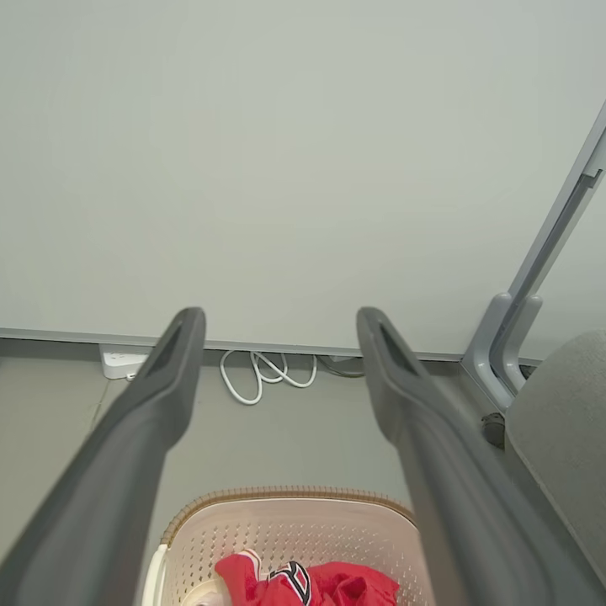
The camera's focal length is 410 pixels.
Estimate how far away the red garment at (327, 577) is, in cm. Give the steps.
Actual span: about 18.0 cm
Endpoints: (221, 577), (389, 577)
Apparent span = 389 - 221 = 168 px
Distance from the camera = focal length * actual span / apparent span = 410 * 18.0 / 168 = 43.9 cm
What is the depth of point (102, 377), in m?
0.75
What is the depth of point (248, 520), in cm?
45.6
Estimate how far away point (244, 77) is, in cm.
54.9
